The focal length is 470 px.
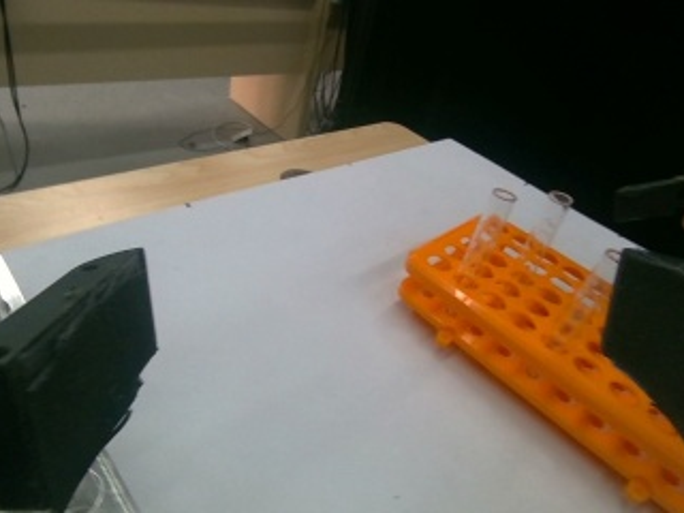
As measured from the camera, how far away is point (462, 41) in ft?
4.203

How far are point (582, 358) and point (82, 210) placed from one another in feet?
1.333

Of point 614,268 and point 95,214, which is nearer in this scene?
point 614,268

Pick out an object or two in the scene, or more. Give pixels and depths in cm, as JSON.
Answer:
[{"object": "orange rack", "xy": [561, 343], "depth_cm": 29.4}]

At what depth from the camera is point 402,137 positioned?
670 millimetres

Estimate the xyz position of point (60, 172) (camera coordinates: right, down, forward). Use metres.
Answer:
(-0.958, -0.288, 1.546)

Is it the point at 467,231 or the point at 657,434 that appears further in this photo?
the point at 467,231

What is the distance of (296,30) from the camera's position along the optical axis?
172.4 cm

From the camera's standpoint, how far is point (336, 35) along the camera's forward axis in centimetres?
178.9

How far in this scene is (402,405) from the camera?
0.957 feet

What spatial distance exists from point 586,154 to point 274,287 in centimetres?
99.9

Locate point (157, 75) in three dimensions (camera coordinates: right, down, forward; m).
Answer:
(-0.613, -0.598, 1.513)

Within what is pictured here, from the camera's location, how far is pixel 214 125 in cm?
204.6

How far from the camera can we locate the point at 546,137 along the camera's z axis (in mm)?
1155

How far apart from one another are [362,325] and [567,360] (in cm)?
13.4

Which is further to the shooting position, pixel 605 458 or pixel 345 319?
pixel 345 319

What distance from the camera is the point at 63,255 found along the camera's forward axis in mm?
326

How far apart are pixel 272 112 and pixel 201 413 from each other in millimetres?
1965
